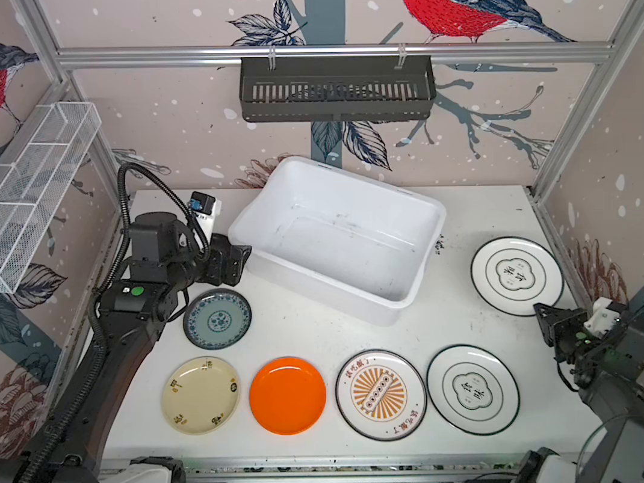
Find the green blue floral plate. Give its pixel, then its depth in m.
(216, 319), 0.985 m
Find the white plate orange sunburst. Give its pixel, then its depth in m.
(380, 394), 0.868 m
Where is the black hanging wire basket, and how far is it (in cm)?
(318, 89), 107.1 cm
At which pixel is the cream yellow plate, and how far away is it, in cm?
(201, 391), 87.6 cm
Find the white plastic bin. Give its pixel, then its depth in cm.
(354, 242), 112.8 cm
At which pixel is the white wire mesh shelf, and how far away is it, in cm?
(36, 166), 85.4 cm
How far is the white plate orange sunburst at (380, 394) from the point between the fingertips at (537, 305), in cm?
36.1
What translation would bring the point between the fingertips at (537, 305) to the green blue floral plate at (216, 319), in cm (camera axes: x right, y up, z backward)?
-66.4, -4.9, -10.9
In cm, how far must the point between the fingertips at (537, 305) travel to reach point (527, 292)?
3.2
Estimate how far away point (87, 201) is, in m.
1.131
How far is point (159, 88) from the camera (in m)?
1.038
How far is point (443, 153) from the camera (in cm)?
119.5
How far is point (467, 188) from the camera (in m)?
1.256
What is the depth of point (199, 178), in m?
1.235
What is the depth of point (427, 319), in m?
0.972
